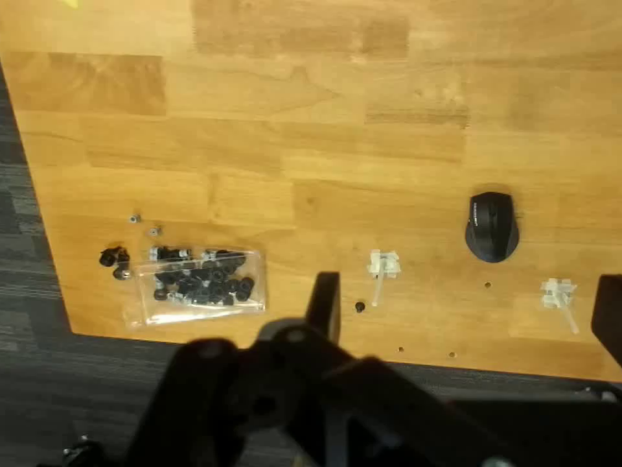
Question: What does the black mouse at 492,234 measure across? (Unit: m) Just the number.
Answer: 0.067

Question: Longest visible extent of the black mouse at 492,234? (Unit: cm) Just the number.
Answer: 9.7

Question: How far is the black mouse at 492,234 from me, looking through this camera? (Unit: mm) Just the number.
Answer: 642

